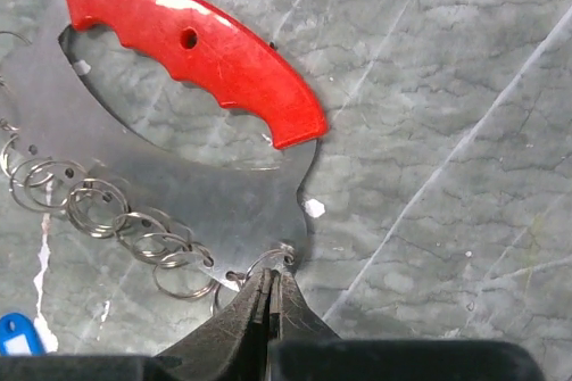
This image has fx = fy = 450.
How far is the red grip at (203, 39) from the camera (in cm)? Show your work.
Actual size ≈ 2.8 cm
Opposite edges: (180, 80), (220, 11)
Size in pixels = sqrt((220 - 180)^2 + (80 - 11)^2) = 80 px
Depth = focal length * actual size / size in pixels = 450 * 2.8 / 80 = 15.8 cm
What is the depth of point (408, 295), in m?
0.158
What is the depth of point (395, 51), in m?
0.147
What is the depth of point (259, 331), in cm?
9.3
